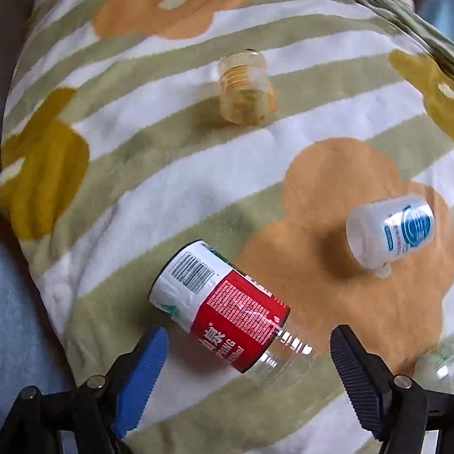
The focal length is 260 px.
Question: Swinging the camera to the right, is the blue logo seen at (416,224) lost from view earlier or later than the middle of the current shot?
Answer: Later.

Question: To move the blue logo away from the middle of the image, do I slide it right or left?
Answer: Right.

